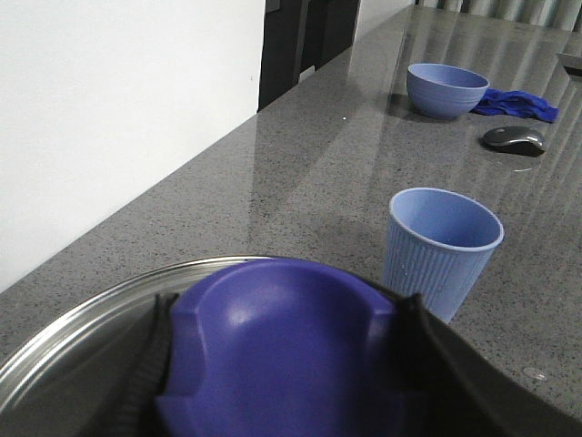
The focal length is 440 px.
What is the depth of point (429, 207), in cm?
36.5
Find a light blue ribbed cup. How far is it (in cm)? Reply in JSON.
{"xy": [427, 250], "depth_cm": 31.0}
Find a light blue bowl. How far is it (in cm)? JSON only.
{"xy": [446, 91], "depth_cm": 75.6}
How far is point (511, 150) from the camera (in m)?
0.709
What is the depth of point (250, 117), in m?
0.715
